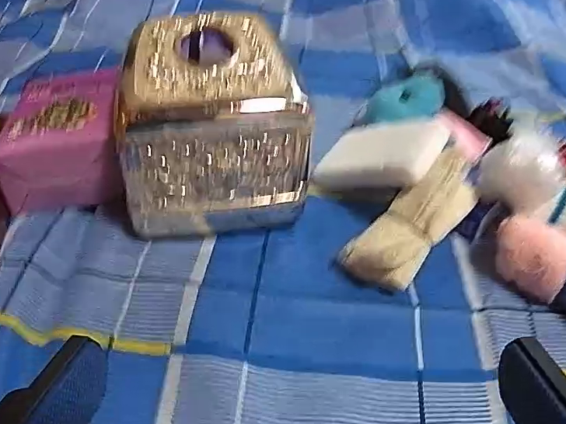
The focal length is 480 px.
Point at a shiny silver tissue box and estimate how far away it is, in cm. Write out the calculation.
Pixel: (215, 136)
Opposite edges: (115, 135), (310, 111)
Size in pixels = √((310 − 115)² + (135 − 111)²) = 196 px
Physical size ≈ 11.4 cm
Distance = focal length × physical size ÷ size in pixels = 480 × 11.4 ÷ 196 = 27.9 cm
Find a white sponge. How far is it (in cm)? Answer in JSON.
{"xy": [382, 155], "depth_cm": 32.6}
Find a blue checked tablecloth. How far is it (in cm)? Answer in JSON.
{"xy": [312, 353], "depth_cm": 25.3}
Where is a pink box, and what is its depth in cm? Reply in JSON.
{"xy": [56, 151], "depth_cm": 30.8}
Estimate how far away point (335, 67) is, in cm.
54.2
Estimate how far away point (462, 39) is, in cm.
62.3
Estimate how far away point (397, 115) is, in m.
0.381
